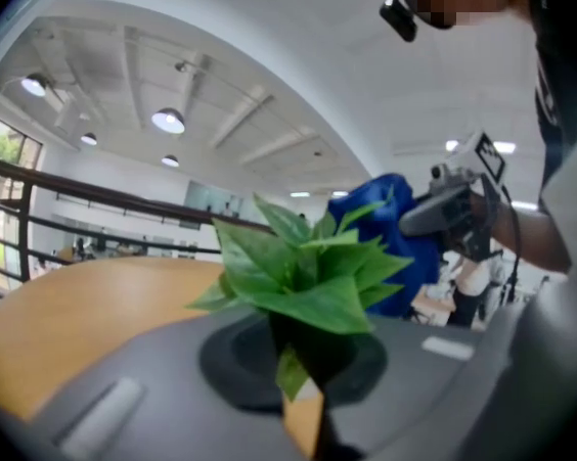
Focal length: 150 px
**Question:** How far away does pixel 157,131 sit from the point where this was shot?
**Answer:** 388.1 centimetres

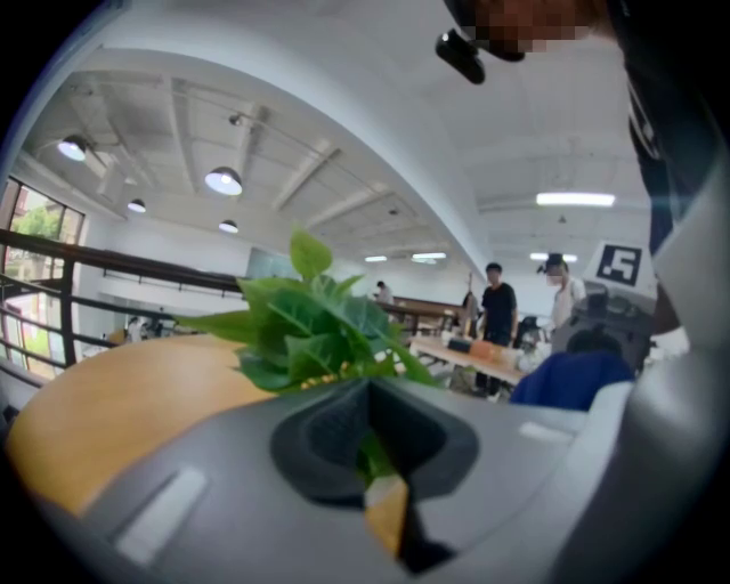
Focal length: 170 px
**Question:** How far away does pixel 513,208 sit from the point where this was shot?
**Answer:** 283.5 centimetres

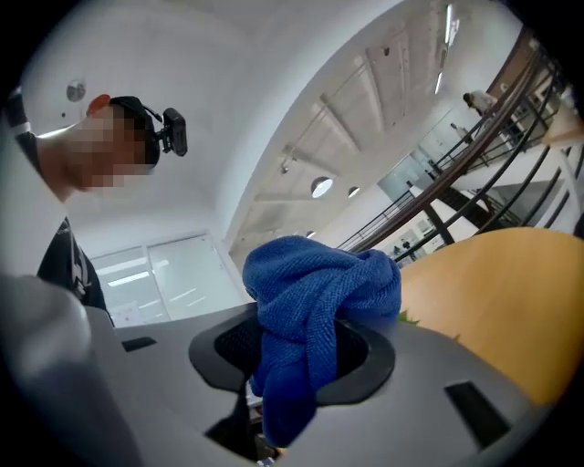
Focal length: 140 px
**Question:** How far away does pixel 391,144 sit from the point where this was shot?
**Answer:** 456.0 centimetres

